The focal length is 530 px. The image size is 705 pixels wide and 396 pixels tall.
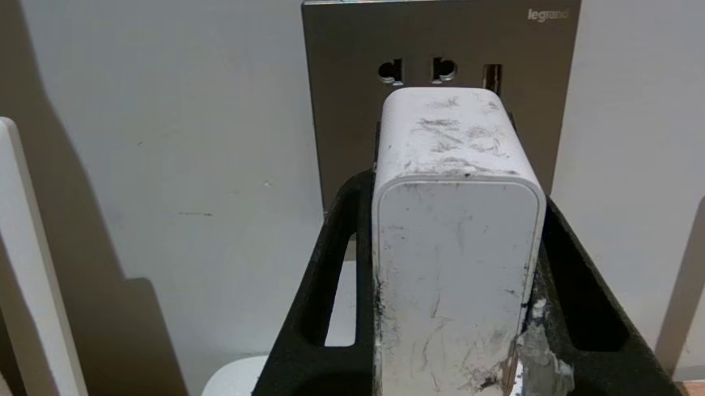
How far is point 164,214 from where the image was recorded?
0.212 metres

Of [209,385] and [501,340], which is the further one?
[209,385]

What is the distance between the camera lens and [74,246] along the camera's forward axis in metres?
0.219

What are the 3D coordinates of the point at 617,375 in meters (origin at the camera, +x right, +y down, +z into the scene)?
(0.038, 0.026, 0.072)

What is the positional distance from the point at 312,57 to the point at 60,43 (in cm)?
8.3

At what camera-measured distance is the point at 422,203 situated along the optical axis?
9.0 centimetres

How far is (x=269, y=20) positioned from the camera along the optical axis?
0.175 m

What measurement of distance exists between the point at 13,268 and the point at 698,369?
30.5 cm

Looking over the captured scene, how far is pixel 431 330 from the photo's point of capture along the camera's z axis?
0.338 feet

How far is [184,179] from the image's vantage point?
0.204 m

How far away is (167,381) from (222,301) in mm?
60

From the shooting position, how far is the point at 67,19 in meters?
0.176

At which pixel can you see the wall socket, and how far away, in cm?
[330,77], 17.5 cm

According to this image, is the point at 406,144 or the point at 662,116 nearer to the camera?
the point at 406,144

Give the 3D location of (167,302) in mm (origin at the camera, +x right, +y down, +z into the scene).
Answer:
(-80, 46, 234)

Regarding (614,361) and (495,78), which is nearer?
(614,361)

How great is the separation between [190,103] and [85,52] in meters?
0.036

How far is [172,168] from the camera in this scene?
0.662 feet
